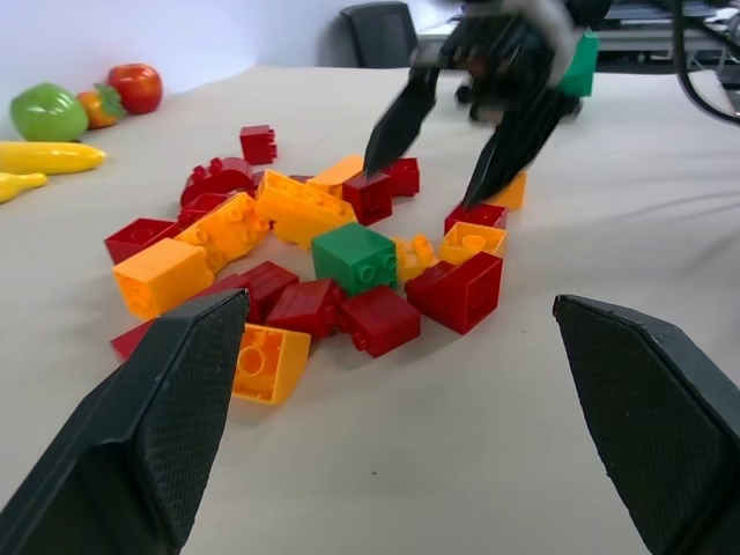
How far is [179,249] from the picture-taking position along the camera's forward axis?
256 mm

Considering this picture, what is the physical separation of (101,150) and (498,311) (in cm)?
53.3

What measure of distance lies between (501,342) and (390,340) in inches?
2.22

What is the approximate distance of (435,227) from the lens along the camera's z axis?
1.072ft

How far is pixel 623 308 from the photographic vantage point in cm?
8.8

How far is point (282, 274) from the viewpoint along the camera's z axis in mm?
258

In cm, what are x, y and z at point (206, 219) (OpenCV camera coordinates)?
(-9.9, -3.6, 27.8)

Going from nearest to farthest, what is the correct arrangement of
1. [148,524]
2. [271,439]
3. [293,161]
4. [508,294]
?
[148,524] < [271,439] < [508,294] < [293,161]

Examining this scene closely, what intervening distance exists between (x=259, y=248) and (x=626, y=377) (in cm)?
26.6

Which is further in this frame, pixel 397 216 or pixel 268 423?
pixel 397 216

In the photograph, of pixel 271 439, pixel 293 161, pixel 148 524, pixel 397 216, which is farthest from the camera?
pixel 293 161

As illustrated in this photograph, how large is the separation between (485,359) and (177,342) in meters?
0.175

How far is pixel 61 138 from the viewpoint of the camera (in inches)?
22.20

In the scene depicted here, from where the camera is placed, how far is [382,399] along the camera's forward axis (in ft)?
0.669

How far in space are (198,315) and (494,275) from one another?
0.178 m

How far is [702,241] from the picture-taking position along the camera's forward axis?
0.287m

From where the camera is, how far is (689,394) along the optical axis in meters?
0.062

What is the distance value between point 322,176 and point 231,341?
0.850 ft

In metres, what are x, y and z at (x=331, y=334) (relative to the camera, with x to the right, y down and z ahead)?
(-0.019, 0.028, 0.233)

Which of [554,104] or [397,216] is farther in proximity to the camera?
[397,216]

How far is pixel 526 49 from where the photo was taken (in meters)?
0.218

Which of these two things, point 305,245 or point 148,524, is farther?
point 305,245

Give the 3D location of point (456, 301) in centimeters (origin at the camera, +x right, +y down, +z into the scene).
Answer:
(4.2, 1.1, 22.3)
